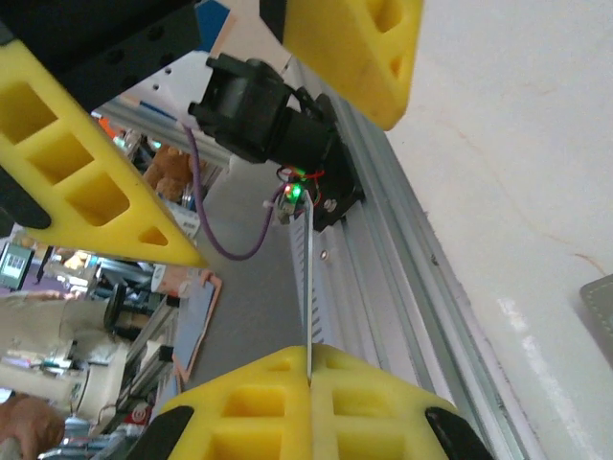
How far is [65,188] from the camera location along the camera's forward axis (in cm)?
8.2

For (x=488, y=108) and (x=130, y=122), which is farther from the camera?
(x=130, y=122)

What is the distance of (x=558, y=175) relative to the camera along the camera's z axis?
20.7 centimetres

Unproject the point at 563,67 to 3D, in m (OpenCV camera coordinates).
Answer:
(0.157, -0.098, 0.226)

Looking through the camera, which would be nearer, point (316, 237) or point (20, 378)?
point (316, 237)

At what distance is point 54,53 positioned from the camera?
0.111m

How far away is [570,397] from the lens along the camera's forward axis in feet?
0.558

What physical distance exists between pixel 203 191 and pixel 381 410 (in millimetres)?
866

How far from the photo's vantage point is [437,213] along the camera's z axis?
0.893 feet

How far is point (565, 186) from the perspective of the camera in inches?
7.95

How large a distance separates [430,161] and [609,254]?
0.144 meters

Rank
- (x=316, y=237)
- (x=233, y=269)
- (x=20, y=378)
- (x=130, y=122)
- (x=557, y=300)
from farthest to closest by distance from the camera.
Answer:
(x=20, y=378)
(x=130, y=122)
(x=233, y=269)
(x=316, y=237)
(x=557, y=300)

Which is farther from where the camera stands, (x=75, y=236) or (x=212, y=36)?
(x=212, y=36)

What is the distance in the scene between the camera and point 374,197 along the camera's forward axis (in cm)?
33.9

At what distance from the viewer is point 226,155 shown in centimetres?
77.6

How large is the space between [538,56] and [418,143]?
101 millimetres

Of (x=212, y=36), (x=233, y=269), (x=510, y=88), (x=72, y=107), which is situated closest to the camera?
(x=72, y=107)

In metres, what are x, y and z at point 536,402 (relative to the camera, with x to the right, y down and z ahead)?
(0.112, 0.083, 0.180)

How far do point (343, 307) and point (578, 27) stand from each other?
252mm

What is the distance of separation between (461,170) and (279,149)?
0.191 m

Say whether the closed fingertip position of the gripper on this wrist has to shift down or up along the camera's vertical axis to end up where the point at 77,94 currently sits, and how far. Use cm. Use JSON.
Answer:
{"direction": "up", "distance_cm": 7.9}

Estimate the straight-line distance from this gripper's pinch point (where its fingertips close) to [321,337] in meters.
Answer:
0.253

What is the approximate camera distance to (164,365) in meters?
0.677

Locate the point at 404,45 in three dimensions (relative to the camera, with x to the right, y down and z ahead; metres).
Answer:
(0.029, -0.053, 0.107)

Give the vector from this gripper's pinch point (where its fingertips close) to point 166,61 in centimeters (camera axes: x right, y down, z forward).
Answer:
(-5.4, -9.8, 4.8)

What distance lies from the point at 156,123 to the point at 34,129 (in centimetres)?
67.5

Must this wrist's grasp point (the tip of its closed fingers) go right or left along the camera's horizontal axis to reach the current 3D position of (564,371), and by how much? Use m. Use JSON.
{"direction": "right", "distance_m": 0.121}
